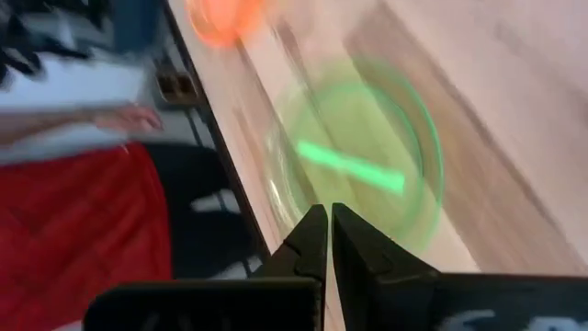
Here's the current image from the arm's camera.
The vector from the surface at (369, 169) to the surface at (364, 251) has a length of 0.150 metres.
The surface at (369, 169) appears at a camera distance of 0.214 metres.
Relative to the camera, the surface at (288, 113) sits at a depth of 0.266 metres.
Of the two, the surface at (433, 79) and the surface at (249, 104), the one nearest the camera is the surface at (433, 79).
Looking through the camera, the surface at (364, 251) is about 0.069 metres away.
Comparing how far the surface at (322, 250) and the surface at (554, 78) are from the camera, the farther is the surface at (554, 78).
